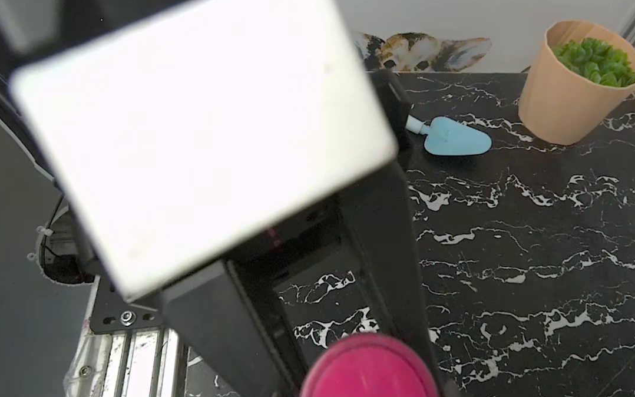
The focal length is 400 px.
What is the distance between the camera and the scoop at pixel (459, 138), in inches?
20.8 in

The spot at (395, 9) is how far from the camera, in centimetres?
58.6 cm

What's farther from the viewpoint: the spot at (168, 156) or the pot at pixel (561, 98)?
the pot at pixel (561, 98)

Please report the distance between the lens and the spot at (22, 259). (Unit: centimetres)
44.4 cm

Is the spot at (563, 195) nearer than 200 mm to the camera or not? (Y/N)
N

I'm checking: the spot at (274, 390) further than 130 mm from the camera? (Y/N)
N

